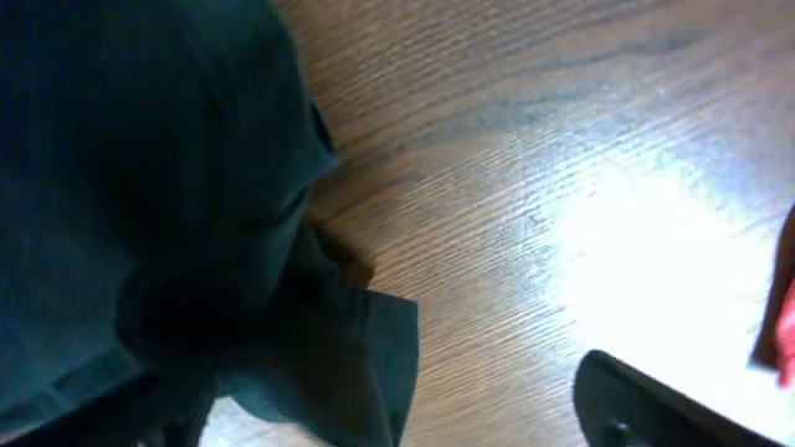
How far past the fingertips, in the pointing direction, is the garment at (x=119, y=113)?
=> Moving straight along its axis, the tool tip reaches the level of the garment at (x=119, y=113) after 3.8 cm.
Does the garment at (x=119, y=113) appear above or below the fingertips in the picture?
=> The garment at (x=119, y=113) appears above the fingertips in the picture.
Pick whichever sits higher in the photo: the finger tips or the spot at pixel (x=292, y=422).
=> In the photo, the finger tips appear higher than the spot at pixel (x=292, y=422).
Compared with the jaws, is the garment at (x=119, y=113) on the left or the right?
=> The lateral correction needed for the garment at (x=119, y=113) is to the left.
